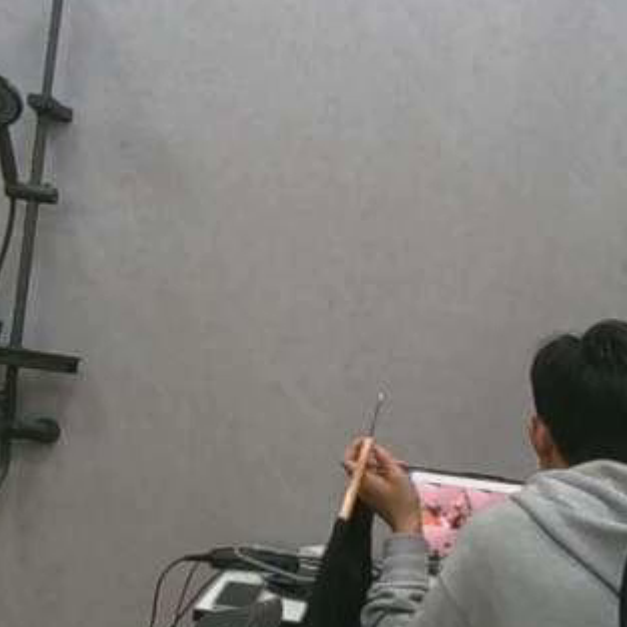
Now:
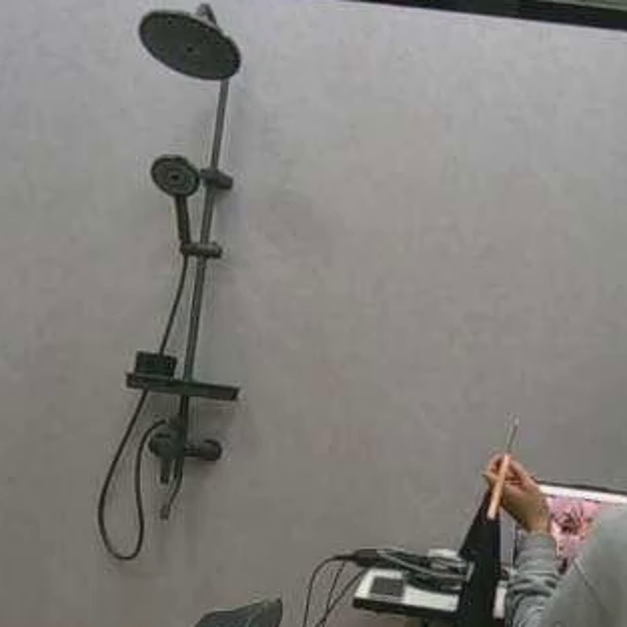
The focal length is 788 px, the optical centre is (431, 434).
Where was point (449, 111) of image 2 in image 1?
[329, 41]
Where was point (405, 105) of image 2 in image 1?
[278, 31]
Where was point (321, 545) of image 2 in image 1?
[176, 543]
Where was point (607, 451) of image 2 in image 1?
[505, 436]
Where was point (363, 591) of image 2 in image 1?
[208, 601]
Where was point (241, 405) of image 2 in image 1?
[82, 379]
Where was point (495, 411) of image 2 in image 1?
[380, 389]
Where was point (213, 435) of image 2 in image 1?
[48, 414]
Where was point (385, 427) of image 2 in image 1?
[253, 406]
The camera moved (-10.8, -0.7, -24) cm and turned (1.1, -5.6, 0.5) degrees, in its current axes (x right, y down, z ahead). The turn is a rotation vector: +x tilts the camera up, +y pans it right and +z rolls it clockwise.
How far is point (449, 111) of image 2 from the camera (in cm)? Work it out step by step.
Same point in image 1: (329, 41)
Lens distortion: small
Without the rotation = (329, 41) rotated by (-1.1, 5.6, -0.5) degrees = (404, 63)
Shift in y = 63 - 111 = -48 px
Pixels from centre = 63 - 434 = -371 px
Depth = (focal length * move down - pixels from centre * move ahead) / shift = (788 * (-0.7) - (-371) * (-24)) / (-48) = (-551.6 - 8904) / (-48) = -9455.6 / (-48) = 197.0 cm
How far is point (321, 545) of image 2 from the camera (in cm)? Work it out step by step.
Same point in image 1: (176, 543)
Lens distortion: small
Without the rotation = (176, 543) rotated by (-1.1, 5.6, -0.5) degrees = (259, 557)
Shift in x = 259 - 321 = -62 px
Pixels from centre = 259 - 431 = -172 px
Depth = (focal length * move right - pixels from centre * move ahead) / shift = (788 * (-10.8) - (-172) * (-24)) / (-62) = (-8510.4 - 4128) / (-62) = -12638.4 / (-62) = 203.8 cm
